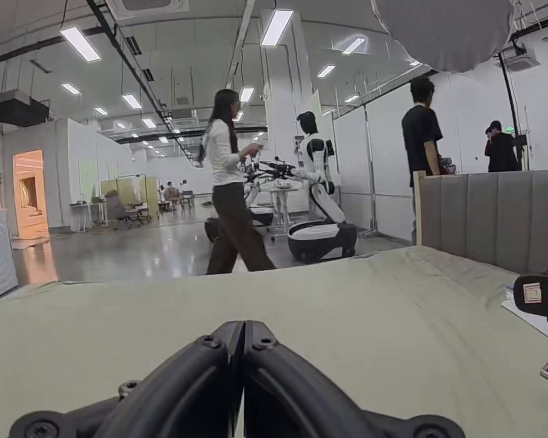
Tell me: the spot at pixel (50, 19) or the spot at pixel (104, 386), which is nearer the camera? the spot at pixel (104, 386)
Tell me: the spot at pixel (71, 238) or the spot at pixel (293, 70), which is nearer the camera? the spot at pixel (71, 238)
Tell me: the spot at pixel (322, 257) or the spot at pixel (223, 6), which is nearer the camera? the spot at pixel (322, 257)
